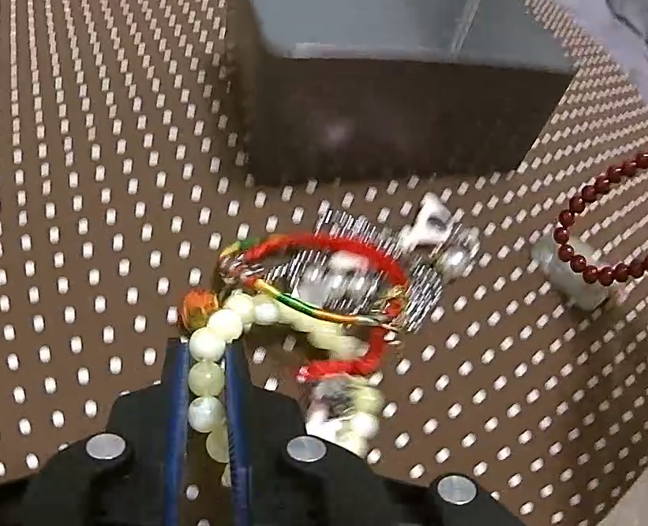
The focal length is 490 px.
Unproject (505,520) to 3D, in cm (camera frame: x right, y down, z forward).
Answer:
(3.2, 4.1, 6.8)

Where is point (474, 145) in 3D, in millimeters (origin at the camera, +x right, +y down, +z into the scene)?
(70, -51, 209)

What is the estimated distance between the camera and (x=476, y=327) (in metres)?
0.189

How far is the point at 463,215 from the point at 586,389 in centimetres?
9.6

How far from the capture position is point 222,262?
0.174 m

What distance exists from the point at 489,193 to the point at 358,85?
0.100 m

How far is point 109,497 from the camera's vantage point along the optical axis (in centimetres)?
6.6

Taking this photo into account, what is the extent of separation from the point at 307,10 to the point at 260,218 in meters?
0.082

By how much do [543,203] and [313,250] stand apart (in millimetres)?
133

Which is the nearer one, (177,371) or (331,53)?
(177,371)

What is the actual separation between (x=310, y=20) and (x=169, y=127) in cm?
8.6

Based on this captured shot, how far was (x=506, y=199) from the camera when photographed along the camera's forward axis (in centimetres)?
23.1

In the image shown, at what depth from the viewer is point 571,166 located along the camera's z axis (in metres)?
0.254

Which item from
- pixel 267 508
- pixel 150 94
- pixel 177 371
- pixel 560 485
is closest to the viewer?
pixel 267 508

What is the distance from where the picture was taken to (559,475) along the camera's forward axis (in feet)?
0.536

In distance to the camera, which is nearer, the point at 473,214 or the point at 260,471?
the point at 260,471

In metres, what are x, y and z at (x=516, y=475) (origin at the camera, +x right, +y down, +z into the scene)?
(0.076, 0.078, 0.161)

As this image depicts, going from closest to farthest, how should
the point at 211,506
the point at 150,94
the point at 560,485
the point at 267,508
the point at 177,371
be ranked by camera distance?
the point at 267,508
the point at 177,371
the point at 211,506
the point at 560,485
the point at 150,94

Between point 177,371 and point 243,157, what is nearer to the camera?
point 177,371

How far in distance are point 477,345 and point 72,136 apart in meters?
0.194

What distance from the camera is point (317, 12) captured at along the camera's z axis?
0.528ft

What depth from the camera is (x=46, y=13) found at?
23.7 cm

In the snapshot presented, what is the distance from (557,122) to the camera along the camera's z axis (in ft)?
0.909
